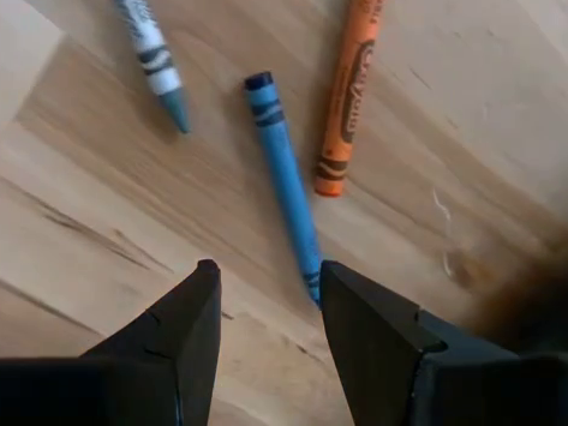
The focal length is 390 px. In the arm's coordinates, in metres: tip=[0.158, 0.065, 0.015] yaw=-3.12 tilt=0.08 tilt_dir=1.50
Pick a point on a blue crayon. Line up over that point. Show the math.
Blue crayon: at (282, 180)
Spot straight below the gripper: (270, 227)
Gap right in the image ≈ 0.002 m
Gap up in the image ≈ 0.019 m
Image right, in the arm's axes = (cos(yaw), sin(yaw)) = (cos(-3.12), sin(-3.12)) = (-1.000, -0.022)
Image up, in the arm's axes = (-sin(yaw), cos(yaw)) = (0.022, -1.000)
Move = gap right × image right + gap up × image up = 0.002 × (-1.000, -0.022) + 0.019 × (0.022, -1.000) = (-0.002, -0.019) m
Goal = tip + move = (0.158, 0.065) + (-0.002, -0.019) = (0.156, 0.046) m
Distance to move = √((-0.002)² + (-0.019)²) = 0.019 m
Already lined up (within 0.02 m)? 0.019 < 0.02, so yes
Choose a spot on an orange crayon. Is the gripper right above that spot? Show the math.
Orange crayon: at (350, 96)
Spot straight below the gripper: (270, 227)
Gap right in the image ≈ 0.020 m
Gap up in the image ≈ 0.046 m
Image right, in the arm's axes = (cos(yaw), sin(yaw)) = (cos(-3.12), sin(-3.12)) = (-1.000, -0.022)
Image up, in the arm's axes = (-sin(yaw), cos(yaw)) = (0.022, -1.000)
Move = gap right × image right + gap up × image up = 0.020 × (-1.000, -0.022) + 0.046 × (0.022, -1.000) = (-0.019, -0.046) m
Goal = tip + move = (0.158, 0.065) + (-0.019, -0.046) = (0.139, 0.019) m
Distance to move = √((-0.019)² + (-0.046)²) = 0.050 m
Lined up (within 0.02 m)? 0.050 ≥ 0.02, so no
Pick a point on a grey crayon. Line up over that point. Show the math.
Grey crayon: at (151, 53)
Spot straight below the gripper: (270, 227)
Gap right in the image ≈ -0.035 m
Gap up in the image ≈ 0.057 m
Image right, in the arm's axes = (cos(yaw), sin(yaw)) = (cos(-3.12), sin(-3.12)) = (-1.000, -0.022)
Image up, in the arm's axes = (-sin(yaw), cos(yaw)) = (0.022, -1.000)
Move = gap right × image right + gap up × image up = -0.035 × (-1.000, -0.022) + 0.057 × (0.022, -1.000) = (0.036, -0.056) m
Goal = tip + move = (0.158, 0.065) + (0.036, -0.056) = (0.194, 0.009) m
Distance to move = √(0.036² + (-0.056)²) = 0.067 m
Already lined up (within 0.02 m)? 0.067 ≥ 0.02, so no
